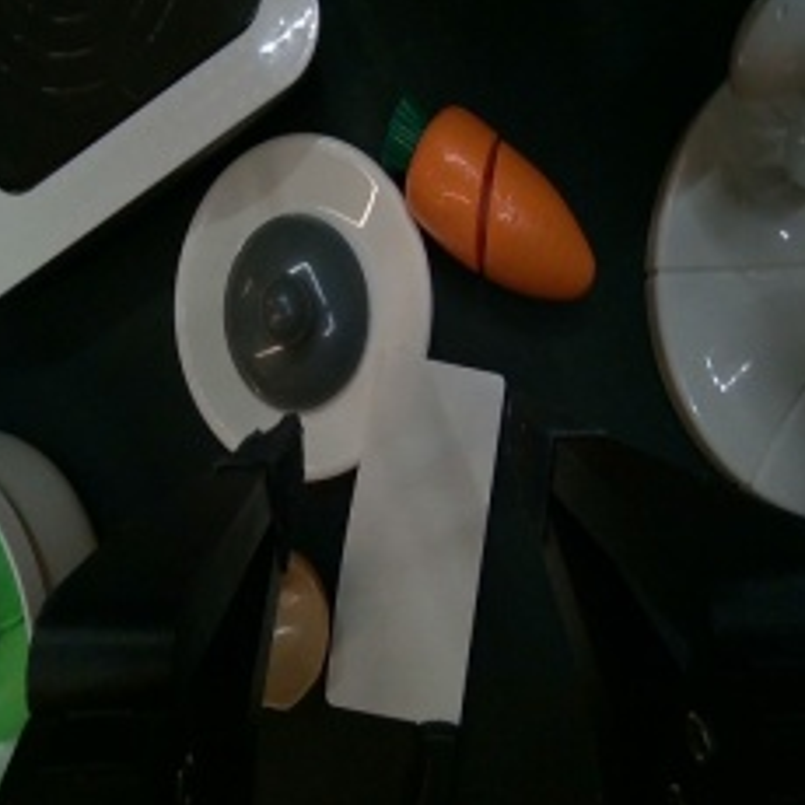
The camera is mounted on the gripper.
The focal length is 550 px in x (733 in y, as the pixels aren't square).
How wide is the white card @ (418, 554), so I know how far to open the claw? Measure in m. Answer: around 0.052 metres
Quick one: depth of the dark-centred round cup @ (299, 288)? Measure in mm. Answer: around 206 millimetres
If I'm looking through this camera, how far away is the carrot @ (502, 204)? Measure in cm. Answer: around 19.4 centimetres
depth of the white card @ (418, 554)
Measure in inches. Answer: around 8.4 inches
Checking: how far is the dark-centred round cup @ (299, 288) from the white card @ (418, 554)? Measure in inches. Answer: around 3.5 inches
